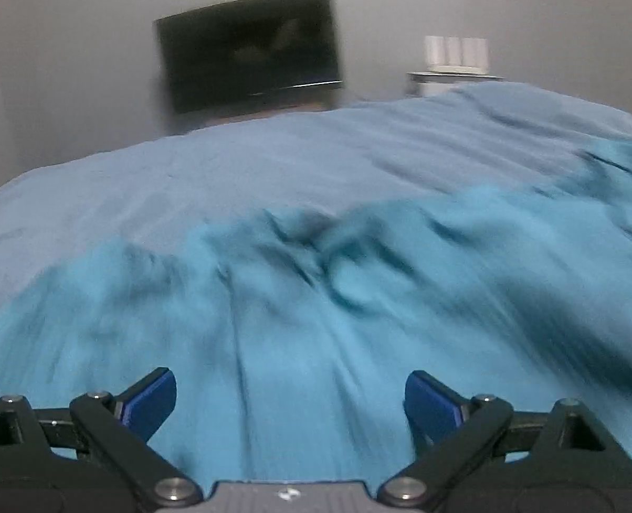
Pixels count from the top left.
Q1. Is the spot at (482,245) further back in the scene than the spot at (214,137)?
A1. No

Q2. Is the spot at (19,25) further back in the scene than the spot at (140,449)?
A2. Yes

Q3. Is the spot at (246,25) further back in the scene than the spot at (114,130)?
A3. No

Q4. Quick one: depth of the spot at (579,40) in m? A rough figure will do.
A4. 1.6 m

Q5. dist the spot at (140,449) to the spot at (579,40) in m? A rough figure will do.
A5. 2.5 m

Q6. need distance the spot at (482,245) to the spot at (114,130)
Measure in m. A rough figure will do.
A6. 2.1 m

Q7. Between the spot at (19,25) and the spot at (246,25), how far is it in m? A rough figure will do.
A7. 1.4 m

